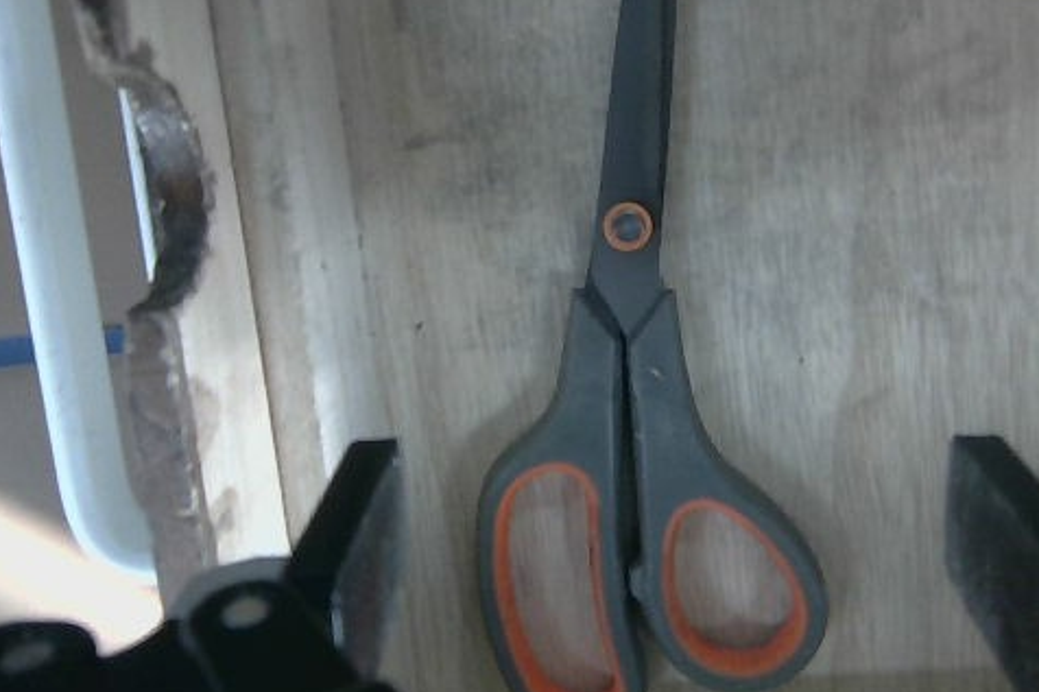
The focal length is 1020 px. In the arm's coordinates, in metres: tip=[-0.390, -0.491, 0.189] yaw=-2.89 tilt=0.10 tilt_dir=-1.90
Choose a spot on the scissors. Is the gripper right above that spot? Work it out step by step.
Scissors: pixel (631, 413)
Where the gripper would land: (647, 358)
Error right in the picture ≈ -0.003 m
Error up in the picture ≈ -0.013 m
Picture right, in the arm's axes = (cos(yaw), sin(yaw)) = (cos(-2.89), sin(-2.89)) = (-0.969, -0.249)
Picture up, in the arm's axes = (-sin(yaw), cos(yaw)) = (0.249, -0.969)
Move = error right × picture right + error up × picture up = -0.003 × (-0.969, -0.249) + (-0.013) × (0.249, -0.969) = (0.000, 0.013) m
Goal = tip + move = (-0.390, -0.491) + (0.000, 0.013) = (-0.390, -0.478) m
Distance to move = √(0.000² + 0.013²) = 0.013 m
Lined up (within 0.02 m)? 0.013 < 0.02, so yes
